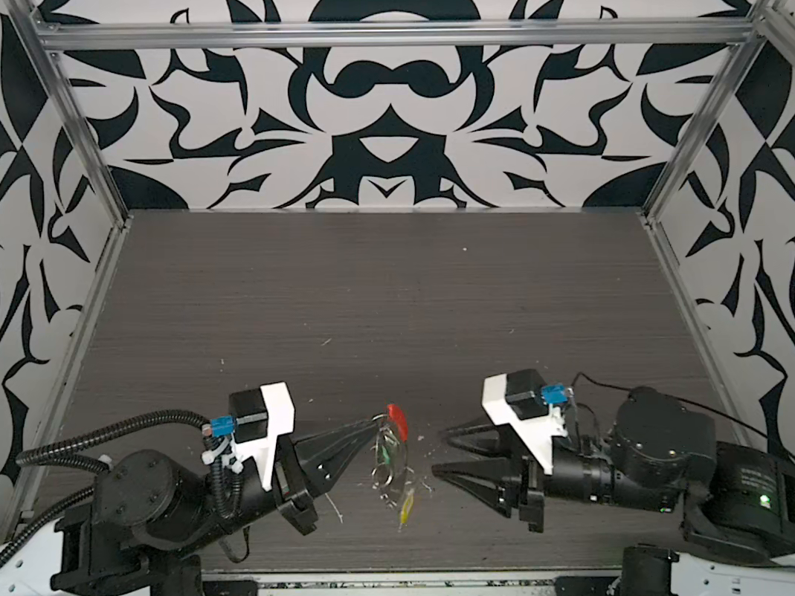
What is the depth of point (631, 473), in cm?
44.4
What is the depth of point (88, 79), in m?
1.04
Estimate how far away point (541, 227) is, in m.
1.24
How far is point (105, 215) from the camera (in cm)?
124.6
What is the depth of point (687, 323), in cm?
108.1
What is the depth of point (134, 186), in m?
1.23
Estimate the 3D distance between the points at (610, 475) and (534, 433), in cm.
6.9
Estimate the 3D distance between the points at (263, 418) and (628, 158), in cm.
104.0
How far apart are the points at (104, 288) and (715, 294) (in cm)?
120.0
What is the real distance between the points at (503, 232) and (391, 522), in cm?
67.2
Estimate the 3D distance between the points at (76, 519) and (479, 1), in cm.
90.9
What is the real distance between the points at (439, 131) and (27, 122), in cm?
74.9
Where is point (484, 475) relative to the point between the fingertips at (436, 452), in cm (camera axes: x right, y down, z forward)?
3.4, 0.2, -5.4
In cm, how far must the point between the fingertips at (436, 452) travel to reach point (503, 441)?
6.4
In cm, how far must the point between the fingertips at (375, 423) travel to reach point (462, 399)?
9.3
